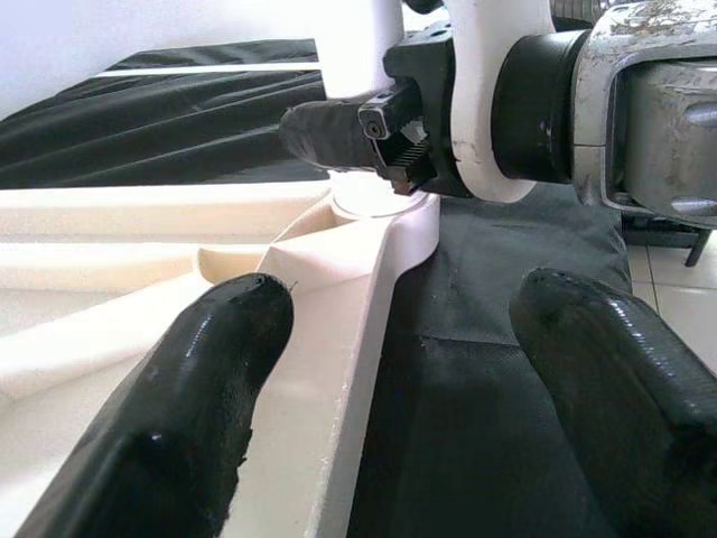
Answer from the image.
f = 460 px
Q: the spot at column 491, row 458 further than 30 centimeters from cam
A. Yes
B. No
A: B
